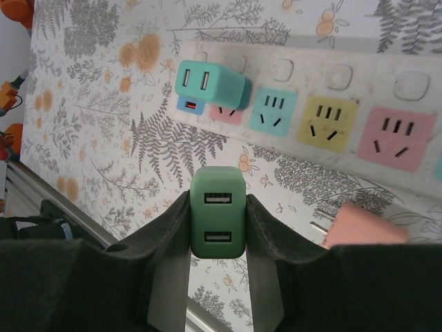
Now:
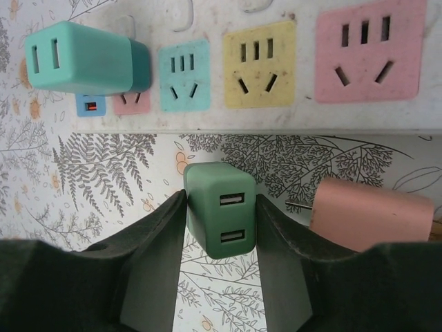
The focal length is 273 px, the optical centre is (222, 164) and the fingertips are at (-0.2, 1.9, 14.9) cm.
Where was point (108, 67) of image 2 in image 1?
[230, 95]
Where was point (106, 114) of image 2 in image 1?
[202, 115]
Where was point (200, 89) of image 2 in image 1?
[282, 123]
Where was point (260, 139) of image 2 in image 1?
[308, 163]
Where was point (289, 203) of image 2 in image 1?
[316, 211]
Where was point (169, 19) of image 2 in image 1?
[274, 71]
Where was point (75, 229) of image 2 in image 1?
[133, 187]
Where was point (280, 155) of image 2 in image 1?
[319, 178]
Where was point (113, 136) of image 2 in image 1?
[191, 127]
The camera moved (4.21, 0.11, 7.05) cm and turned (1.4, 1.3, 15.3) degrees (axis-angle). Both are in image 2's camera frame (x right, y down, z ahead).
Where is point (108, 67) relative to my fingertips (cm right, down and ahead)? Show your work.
Same point in image 1: (230, 95)
Lens distortion: small
Without the rotation = (230, 95) rotated by (-1.4, -1.3, -15.3) degrees = (206, 103)
Shift in x = 206 - 108 = 98 px
Pixels from centre = 206 - 222 = -16 px
Depth = (focal length · move right - pixels from centre · move ahead) / shift = (273 · 4.21 - (-16) · 7.05) / 98 = (1149.33 - (-112.8)) / 98 = 1262.13 / 98 = 12.9 cm
Right of the camera = (x - centre x) · depth / focal length = (108 - 222) · 12.9 / 273 = -5.4 cm
Down from the camera = (y - centre y) · depth / focal length = (67 - 164) · 12.9 / 273 = -4.6 cm
From the fingertips = (right, down, depth) - fingertips = (-5.4, -4.6, 12.9) - (-0.2, 1.9, 14.9) = (-5.2, -6.5, -2.0) cm
Between the fingers? no
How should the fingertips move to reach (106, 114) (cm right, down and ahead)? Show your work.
Same point in image 1: (202, 115)
Lens distortion: small
Without the rotation = (202, 115) rotated by (-1.4, -1.3, -15.3) degrees = (185, 129)
Shift in x = 185 - 106 = 79 px
Pixels from centre = 185 - 222 = -37 px
Depth = (focal length · move right - pixels from centre · move ahead) / shift = (273 · 4.21 - (-37) · 7.05) / 79 = (1149.33 - (-260.85)) / 79 = 1410.18 / 79 = 17.9 cm
Right of the camera = (x - centre x) · depth / focal length = (106 - 222) · 17.9 / 273 = -7.6 cm
Down from the camera = (y - centre y) · depth / focal length = (114 - 164) · 17.9 / 273 = -3.3 cm
From the fingertips = (right, down, depth) - fingertips = (-7.6, -3.3, 17.9) - (-0.2, 1.9, 14.9) = (-7.4, -5.2, 3.0) cm
Between the fingers? no
